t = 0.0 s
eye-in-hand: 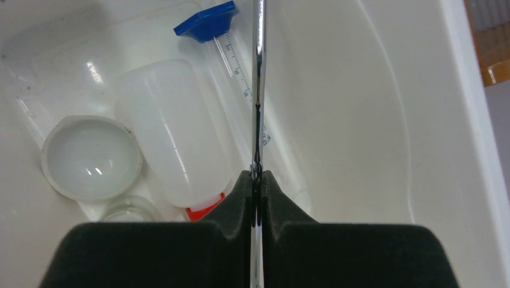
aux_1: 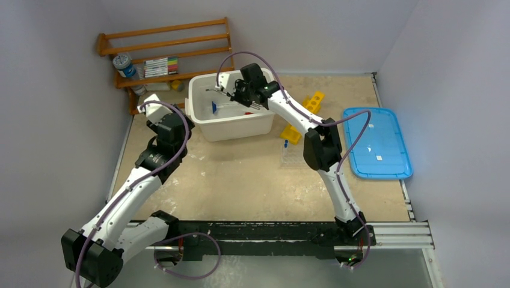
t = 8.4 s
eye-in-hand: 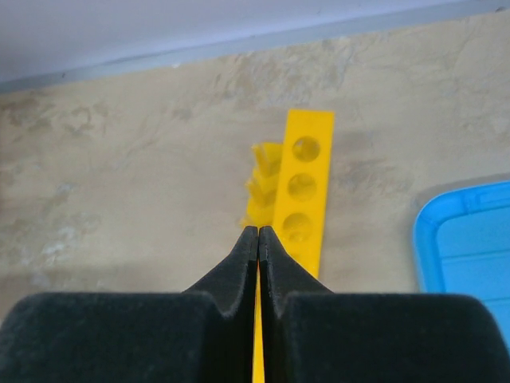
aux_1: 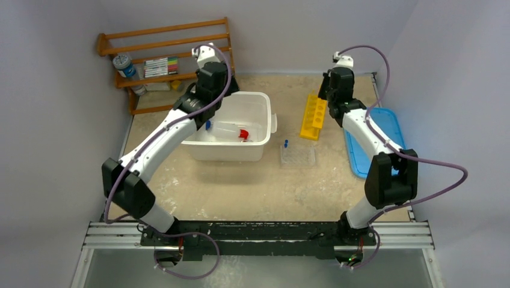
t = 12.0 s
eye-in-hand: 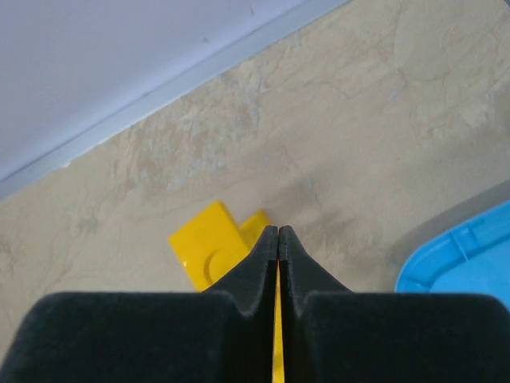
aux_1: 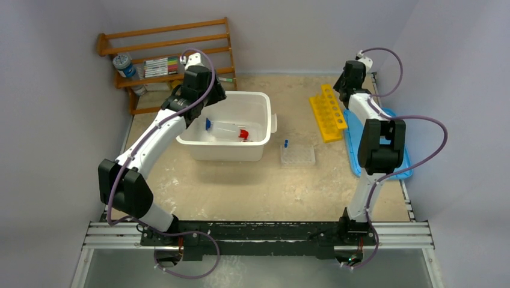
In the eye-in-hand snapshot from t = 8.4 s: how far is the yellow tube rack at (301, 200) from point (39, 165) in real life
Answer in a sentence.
That's roughly 32.4 cm.
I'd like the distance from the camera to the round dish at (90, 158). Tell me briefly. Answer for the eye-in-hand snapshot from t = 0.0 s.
About 19.0 cm from the camera.
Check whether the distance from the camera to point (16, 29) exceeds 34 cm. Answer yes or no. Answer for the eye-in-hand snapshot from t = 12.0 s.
no
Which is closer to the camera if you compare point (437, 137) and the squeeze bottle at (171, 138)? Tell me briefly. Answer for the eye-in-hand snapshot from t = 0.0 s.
Closer: point (437, 137)
